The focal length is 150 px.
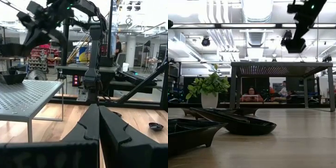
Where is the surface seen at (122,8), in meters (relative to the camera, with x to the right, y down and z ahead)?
(1.058, -2.081, 4.126)

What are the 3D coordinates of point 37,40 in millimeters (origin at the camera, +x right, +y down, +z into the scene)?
(-141, -132, 465)

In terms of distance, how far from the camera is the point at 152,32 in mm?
4128

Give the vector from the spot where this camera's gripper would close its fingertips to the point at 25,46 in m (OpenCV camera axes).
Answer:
(-0.187, -0.131, 0.346)

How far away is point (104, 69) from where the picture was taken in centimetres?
107.1

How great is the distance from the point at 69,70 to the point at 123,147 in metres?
1.129

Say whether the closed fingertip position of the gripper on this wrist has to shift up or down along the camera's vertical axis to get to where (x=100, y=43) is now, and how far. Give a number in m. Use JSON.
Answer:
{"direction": "up", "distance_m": 0.219}

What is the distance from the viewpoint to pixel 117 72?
117.0cm

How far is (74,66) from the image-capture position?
47.78 inches

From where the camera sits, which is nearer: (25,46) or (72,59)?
(25,46)

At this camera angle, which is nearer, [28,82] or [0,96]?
[0,96]

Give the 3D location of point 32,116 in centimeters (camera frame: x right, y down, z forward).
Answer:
(-9.4, 6.0, 27.5)

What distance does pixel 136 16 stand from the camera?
412.9cm

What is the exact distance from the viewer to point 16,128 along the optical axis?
1.694 ft

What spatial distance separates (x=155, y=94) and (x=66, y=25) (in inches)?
32.00

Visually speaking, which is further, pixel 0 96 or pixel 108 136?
pixel 0 96

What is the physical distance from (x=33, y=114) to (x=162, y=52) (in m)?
4.241

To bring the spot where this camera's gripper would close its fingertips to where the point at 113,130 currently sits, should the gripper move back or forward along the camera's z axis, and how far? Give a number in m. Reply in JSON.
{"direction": "back", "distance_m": 0.039}

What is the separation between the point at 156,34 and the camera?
409.1 centimetres

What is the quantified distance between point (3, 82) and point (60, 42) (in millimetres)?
224

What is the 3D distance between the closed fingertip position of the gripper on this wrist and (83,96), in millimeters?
697

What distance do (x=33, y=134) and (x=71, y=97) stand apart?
1.184 feet

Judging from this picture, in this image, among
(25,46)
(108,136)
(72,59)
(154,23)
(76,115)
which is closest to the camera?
(108,136)

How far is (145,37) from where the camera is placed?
422.0 cm

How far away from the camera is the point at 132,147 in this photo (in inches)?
1.99

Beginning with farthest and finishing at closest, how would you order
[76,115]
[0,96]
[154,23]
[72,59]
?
[154,23] > [72,59] > [76,115] > [0,96]

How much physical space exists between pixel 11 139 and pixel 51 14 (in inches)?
15.48
